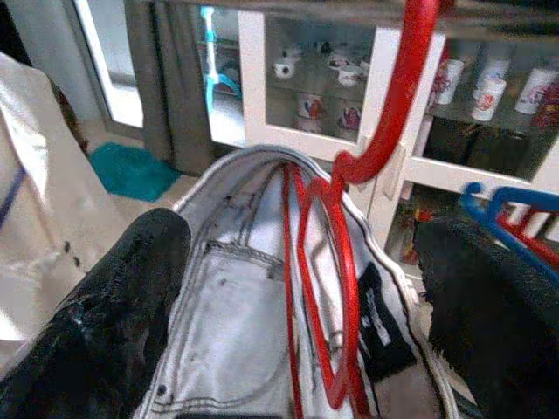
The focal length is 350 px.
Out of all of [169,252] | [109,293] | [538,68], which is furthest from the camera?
[538,68]

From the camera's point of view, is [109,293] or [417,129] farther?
[417,129]

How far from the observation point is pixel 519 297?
0.209ft

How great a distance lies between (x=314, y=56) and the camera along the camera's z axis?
0.85 m

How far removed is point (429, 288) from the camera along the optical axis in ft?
0.31

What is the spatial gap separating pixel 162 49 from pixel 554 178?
3.757 feet

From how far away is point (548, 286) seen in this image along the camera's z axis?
0.06 metres

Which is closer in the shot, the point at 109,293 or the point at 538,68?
the point at 109,293

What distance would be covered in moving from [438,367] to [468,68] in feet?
2.71

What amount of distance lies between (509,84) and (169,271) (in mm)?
854

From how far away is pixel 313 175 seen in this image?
0.519 ft

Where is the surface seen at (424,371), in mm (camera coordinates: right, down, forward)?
(40, 46, 97)

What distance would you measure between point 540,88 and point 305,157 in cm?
76.3

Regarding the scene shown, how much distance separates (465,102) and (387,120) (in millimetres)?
808

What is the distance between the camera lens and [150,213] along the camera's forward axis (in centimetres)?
9.5

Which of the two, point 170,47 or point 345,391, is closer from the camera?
point 345,391

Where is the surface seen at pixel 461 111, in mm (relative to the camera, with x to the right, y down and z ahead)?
(387, -199, 745)

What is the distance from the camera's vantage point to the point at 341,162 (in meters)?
0.09

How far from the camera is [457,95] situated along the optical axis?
77.1cm

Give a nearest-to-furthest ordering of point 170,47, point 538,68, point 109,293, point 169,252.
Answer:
1. point 109,293
2. point 169,252
3. point 538,68
4. point 170,47

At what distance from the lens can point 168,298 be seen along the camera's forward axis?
8.4 centimetres

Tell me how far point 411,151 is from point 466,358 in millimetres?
757

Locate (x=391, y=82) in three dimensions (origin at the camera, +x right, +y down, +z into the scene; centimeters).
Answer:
(2.3, -2.5, 7.2)
